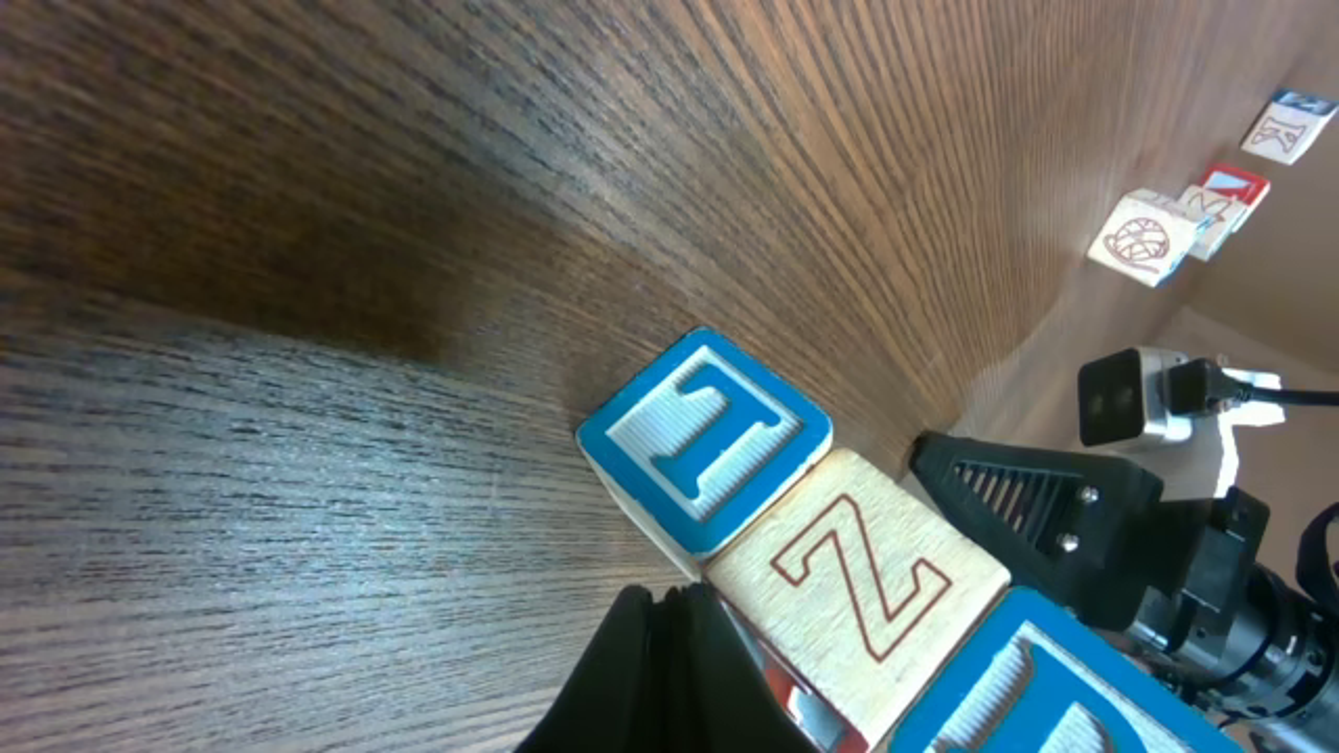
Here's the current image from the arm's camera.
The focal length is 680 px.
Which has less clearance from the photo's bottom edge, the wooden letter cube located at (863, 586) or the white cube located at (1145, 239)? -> the wooden letter cube
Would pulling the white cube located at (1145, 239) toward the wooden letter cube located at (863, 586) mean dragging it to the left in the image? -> yes
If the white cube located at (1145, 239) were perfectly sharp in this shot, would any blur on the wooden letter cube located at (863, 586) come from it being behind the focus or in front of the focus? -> in front of the focus
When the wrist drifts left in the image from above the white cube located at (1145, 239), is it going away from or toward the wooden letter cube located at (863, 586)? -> toward
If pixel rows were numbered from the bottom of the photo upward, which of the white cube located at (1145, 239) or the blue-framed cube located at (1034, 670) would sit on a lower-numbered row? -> the blue-framed cube
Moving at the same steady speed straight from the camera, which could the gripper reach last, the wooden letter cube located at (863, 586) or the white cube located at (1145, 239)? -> the white cube
